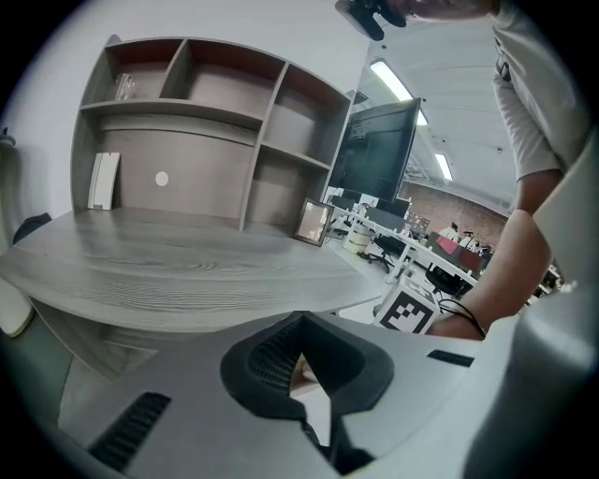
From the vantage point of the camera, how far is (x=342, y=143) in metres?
1.008

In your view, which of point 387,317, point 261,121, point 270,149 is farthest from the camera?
point 270,149

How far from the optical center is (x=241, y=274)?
252 mm

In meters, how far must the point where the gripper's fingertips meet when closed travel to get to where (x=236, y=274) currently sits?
0.189

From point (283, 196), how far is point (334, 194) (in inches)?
133.76

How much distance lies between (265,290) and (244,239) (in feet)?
0.661

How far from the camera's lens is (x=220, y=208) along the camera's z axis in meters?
0.492

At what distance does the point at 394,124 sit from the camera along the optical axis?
0.637 meters

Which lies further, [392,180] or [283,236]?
[392,180]

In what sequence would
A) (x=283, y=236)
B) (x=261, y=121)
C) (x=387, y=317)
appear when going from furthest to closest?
(x=283, y=236) → (x=261, y=121) → (x=387, y=317)

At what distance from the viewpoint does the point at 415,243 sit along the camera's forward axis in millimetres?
1714

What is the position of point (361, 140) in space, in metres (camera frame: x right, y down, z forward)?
(0.452, -0.727, 0.861)

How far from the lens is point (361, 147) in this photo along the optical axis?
2.841 feet

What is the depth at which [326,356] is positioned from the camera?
0.073 m

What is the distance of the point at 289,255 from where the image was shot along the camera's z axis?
38.3 cm

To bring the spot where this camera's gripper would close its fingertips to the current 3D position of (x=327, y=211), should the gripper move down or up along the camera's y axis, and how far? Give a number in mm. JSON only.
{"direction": "up", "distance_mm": 154}

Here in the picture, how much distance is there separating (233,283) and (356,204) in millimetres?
3178

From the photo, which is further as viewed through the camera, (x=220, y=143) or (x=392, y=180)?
(x=392, y=180)

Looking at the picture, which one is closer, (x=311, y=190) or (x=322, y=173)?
(x=322, y=173)

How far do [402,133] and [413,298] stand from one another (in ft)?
3.177

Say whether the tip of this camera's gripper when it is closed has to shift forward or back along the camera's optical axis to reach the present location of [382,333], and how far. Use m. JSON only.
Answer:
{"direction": "back", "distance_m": 0.045}

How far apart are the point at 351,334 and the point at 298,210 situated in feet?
1.937

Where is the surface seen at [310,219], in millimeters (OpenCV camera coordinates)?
(37, -74, 506)

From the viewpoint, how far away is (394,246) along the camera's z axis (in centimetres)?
225.0

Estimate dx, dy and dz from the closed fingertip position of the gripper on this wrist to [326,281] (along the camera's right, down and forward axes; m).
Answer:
(0.054, 0.045, 0.211)

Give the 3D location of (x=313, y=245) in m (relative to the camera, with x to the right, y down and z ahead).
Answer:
(0.047, 0.022, 0.509)

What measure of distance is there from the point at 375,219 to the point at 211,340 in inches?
108.44
